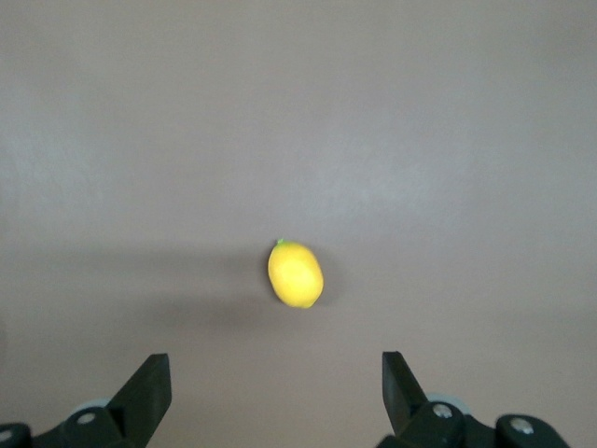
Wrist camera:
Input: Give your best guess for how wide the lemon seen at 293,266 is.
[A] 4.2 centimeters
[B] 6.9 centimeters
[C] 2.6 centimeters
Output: B
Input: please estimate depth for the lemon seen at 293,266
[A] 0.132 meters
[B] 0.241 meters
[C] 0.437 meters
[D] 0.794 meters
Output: C
